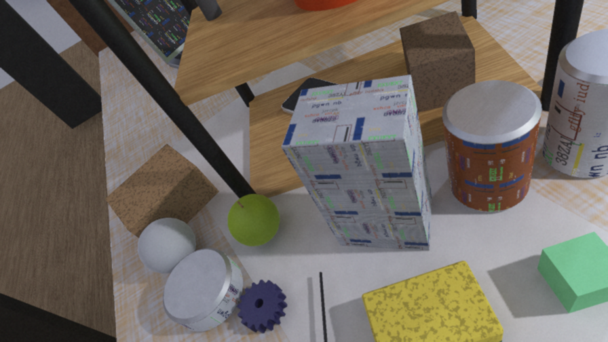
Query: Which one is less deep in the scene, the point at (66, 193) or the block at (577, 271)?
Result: The block at (577, 271) is closer to the camera.
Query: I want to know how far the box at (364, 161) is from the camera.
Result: The box at (364, 161) sits about 0.268 metres away.
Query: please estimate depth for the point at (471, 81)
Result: Roughly 0.422 metres from the viewpoint.
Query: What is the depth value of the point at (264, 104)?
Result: About 0.595 metres from the camera.
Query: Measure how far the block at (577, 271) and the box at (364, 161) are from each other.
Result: Estimated: 0.177 metres.
